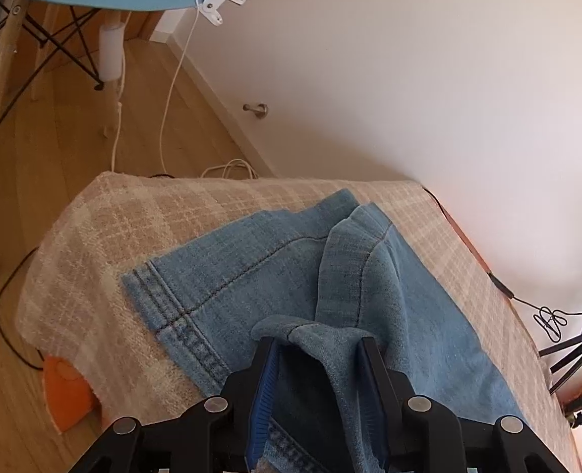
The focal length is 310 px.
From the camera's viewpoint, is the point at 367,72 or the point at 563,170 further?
the point at 367,72

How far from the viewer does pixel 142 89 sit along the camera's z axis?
0.845 meters

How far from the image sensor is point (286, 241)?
18.3cm

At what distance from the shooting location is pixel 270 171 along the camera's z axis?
35.63 inches

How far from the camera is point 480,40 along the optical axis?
48.8cm

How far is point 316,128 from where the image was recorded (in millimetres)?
787

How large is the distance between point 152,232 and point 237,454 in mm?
118

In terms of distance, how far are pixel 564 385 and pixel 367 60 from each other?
0.938 m

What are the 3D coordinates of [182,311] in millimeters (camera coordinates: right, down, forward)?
(-46, 31, 123)

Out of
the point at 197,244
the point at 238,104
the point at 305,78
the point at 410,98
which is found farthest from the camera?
the point at 238,104

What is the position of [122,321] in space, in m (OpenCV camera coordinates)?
(-0.074, 0.035, 0.116)

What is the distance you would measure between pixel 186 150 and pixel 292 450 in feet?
2.689

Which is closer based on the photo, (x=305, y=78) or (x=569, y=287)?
(x=569, y=287)

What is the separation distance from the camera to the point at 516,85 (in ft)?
1.529

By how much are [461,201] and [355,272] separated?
1.822 feet

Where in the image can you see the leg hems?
[165,304]

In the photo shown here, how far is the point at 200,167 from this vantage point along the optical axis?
794 millimetres

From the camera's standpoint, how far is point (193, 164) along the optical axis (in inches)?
30.81
